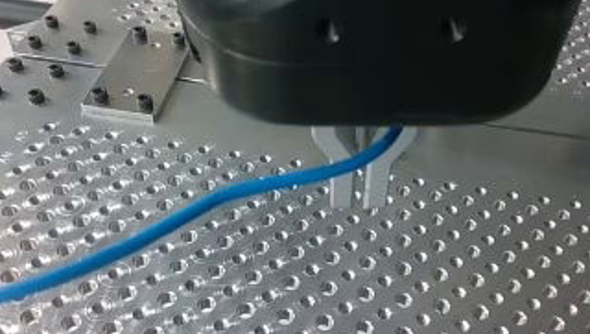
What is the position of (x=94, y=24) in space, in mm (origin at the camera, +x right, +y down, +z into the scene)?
(-156, -111, 447)

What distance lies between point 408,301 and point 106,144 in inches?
8.23

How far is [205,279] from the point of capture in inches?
11.58

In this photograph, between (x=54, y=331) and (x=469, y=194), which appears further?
(x=469, y=194)

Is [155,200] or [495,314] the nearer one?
[495,314]

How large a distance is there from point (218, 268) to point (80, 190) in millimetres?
98

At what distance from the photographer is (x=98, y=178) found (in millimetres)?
340

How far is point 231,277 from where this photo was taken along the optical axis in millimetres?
296

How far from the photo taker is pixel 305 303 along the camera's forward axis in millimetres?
288

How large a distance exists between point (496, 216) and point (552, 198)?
45mm

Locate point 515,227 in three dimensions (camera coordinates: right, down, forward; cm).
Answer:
(13.3, 3.7, 33.4)

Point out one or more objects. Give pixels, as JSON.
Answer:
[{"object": "cable", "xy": [198, 209]}]

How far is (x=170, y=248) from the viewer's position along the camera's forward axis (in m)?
0.307

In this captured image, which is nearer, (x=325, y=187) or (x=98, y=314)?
(x=98, y=314)

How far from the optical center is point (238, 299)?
28.7 centimetres

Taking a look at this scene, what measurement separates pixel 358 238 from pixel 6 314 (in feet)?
0.598

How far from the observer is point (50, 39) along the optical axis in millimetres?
436

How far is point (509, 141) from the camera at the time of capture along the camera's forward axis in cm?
39.1
